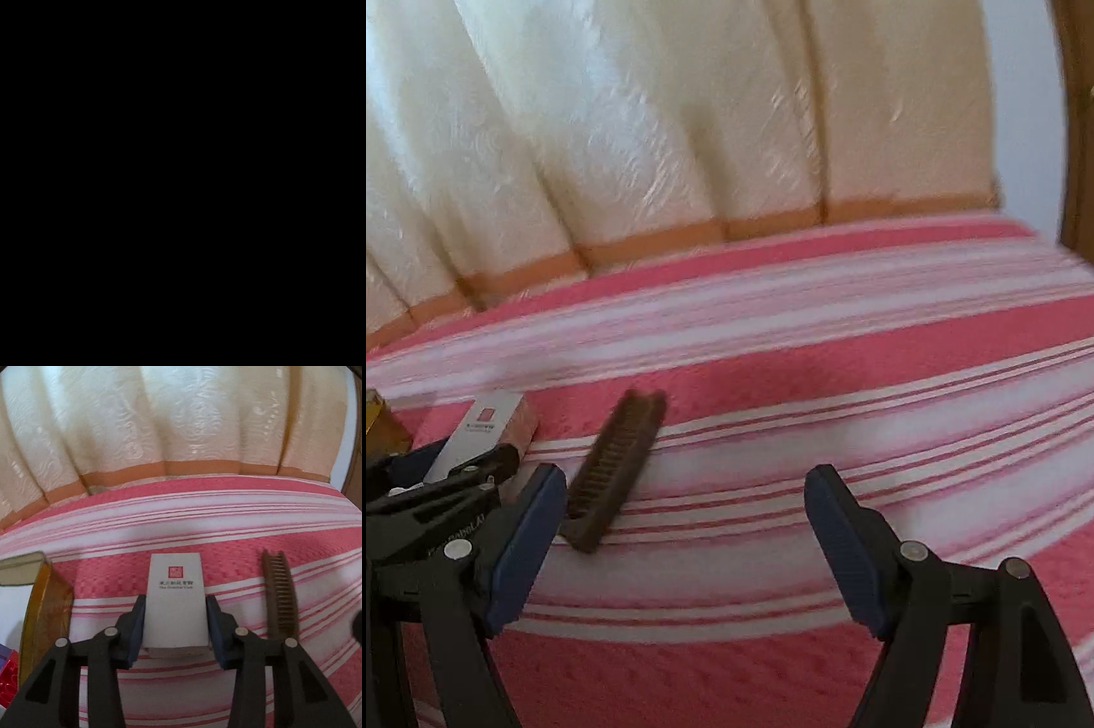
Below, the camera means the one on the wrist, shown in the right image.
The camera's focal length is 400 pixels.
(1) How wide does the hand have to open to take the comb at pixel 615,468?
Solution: 3 centimeters
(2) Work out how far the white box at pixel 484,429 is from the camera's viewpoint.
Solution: 21 centimeters
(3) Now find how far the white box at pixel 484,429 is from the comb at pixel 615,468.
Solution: 9 centimeters
